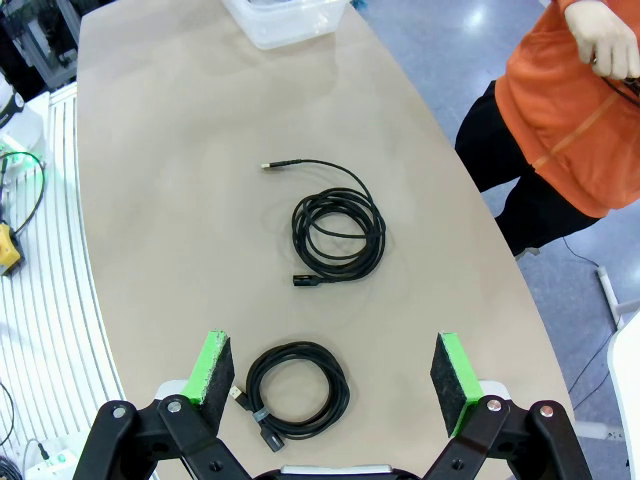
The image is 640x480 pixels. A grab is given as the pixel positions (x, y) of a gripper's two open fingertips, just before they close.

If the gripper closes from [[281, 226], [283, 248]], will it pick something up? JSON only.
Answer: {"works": false, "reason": "misses"}

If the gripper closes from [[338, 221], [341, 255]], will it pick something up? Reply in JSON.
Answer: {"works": true}

